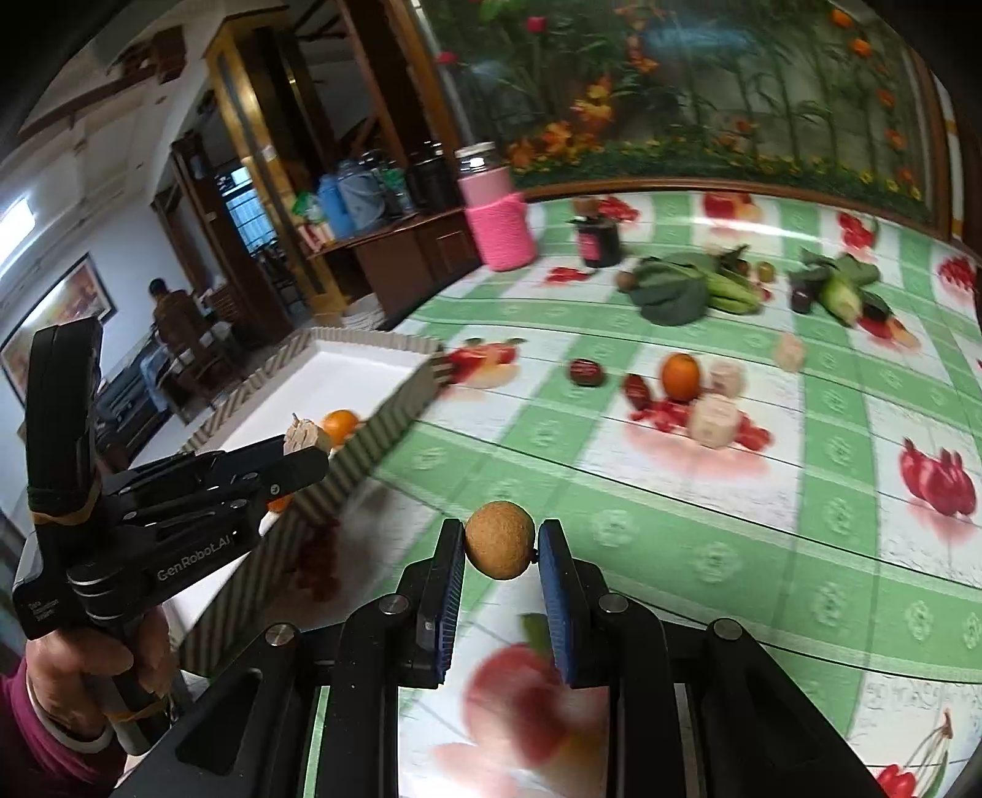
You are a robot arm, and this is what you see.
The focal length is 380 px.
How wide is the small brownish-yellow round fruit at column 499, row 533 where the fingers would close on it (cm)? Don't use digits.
Two centimetres
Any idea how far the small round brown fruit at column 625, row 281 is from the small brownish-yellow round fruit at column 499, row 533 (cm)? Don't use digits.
Thirty-three centimetres
